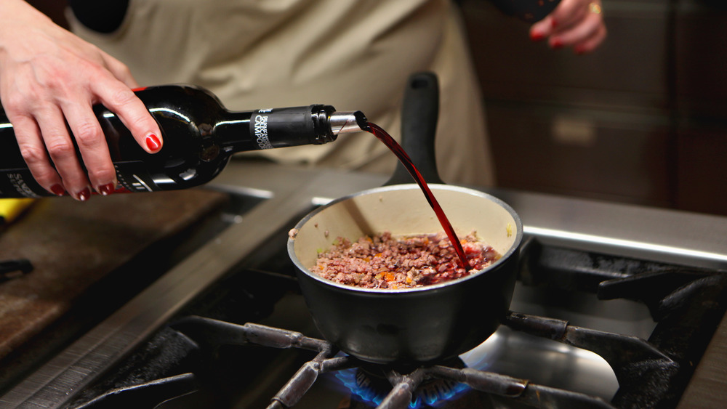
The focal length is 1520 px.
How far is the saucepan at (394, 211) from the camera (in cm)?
96.1
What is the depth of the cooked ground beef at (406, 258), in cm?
104.1
